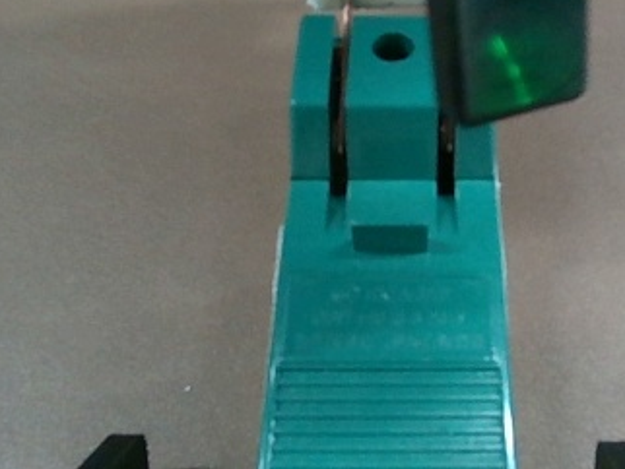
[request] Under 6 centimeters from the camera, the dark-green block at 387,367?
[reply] No.
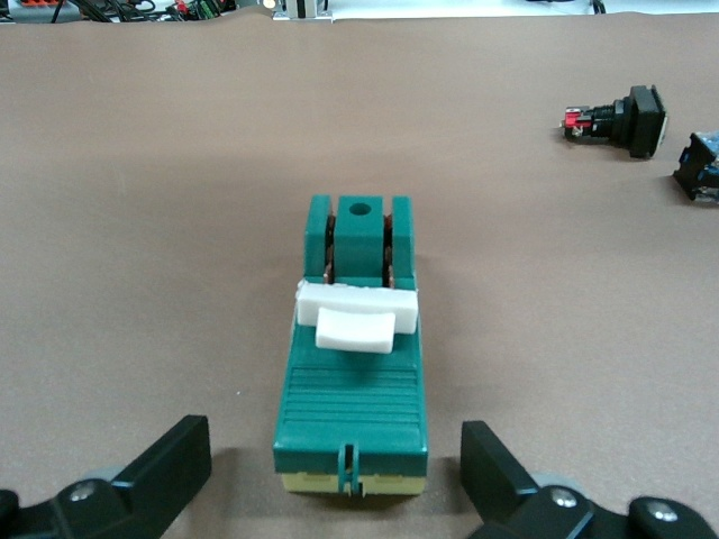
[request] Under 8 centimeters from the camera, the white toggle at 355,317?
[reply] No.
